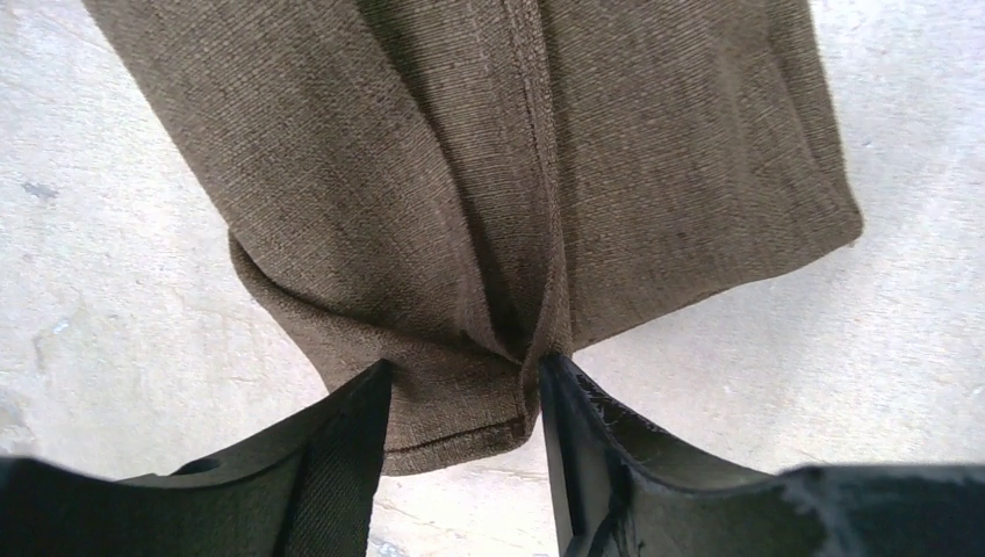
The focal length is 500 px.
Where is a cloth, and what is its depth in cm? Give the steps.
Pixel: (501, 173)
Endpoints: (230, 237), (855, 237)
Apparent size = 855 − 230 = 625 px
Real size ≈ 16.4 cm
Depth = focal length × real size / apparent size = 500 × 16.4 / 625 = 13.1 cm
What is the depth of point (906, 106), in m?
0.12
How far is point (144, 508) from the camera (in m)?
0.05
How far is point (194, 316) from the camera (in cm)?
17.3
